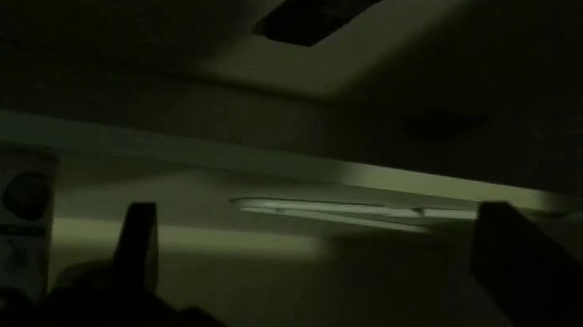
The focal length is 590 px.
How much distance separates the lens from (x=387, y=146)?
876 mm

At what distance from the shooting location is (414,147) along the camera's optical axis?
0.904 m

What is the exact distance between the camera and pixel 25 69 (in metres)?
0.595

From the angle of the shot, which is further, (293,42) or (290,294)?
(290,294)

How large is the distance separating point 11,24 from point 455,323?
0.686 meters

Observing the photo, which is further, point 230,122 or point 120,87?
point 230,122

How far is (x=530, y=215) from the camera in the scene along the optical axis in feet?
1.393

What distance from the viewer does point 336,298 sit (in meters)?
0.780

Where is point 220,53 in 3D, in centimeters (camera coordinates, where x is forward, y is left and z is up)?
(62.5, 7.6, 11.8)

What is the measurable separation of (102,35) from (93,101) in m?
0.091

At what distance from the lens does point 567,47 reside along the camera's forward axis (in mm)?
615

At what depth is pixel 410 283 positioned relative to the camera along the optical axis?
85.6cm

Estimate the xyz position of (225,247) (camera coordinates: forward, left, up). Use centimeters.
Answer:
(69.8, 7.9, -10.0)

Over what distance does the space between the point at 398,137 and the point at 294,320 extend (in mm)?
315

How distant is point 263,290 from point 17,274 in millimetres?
500

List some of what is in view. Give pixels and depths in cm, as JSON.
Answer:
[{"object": "container", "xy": [5, 221], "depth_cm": 23.8}]

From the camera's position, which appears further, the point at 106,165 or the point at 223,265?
the point at 223,265

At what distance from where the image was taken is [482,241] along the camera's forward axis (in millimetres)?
166
